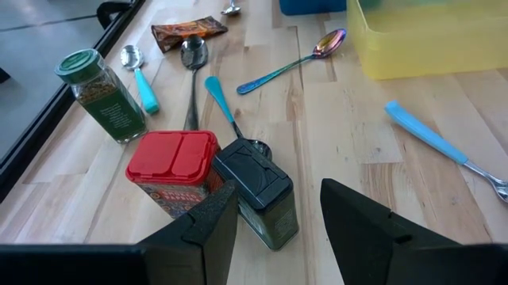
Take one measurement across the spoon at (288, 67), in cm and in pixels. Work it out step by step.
Actual span ≈ 16.6 cm
Endpoints: (243, 94), (346, 34)
Span in the image = sqrt((346 - 243)^2 + (94 - 34)^2) = 119 px
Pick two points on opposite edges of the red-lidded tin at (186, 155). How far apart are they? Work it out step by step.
Actual span ≈ 6.8 cm
Endpoints: (151, 196), (208, 131)
Span in the image = sqrt((208 - 151)^2 + (196 - 131)^2) = 86 px
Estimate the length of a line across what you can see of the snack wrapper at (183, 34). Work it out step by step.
Actual span ≈ 12.5 cm
Endpoints: (156, 39), (227, 27)
Span in the image = sqrt((227 - 156)^2 + (39 - 27)^2) = 72 px
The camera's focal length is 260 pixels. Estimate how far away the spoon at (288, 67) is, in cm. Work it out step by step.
Depth = focal length * actual span / span in the image = 260 * 16.6 / 119 = 36.3 cm
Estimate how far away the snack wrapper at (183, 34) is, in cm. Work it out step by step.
Depth = focal length * actual span / span in the image = 260 * 12.5 / 72 = 45.1 cm
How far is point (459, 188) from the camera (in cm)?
21.9
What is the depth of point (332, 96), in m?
0.31
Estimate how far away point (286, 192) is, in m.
0.16
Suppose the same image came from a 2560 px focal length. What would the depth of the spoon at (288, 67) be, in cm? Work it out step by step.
Depth = focal length * actual span / span in the image = 2560 * 16.6 / 119 = 357.1 cm
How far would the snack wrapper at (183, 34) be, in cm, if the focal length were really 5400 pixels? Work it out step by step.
Depth = focal length * actual span / span in the image = 5400 * 12.5 / 72 = 937.5 cm
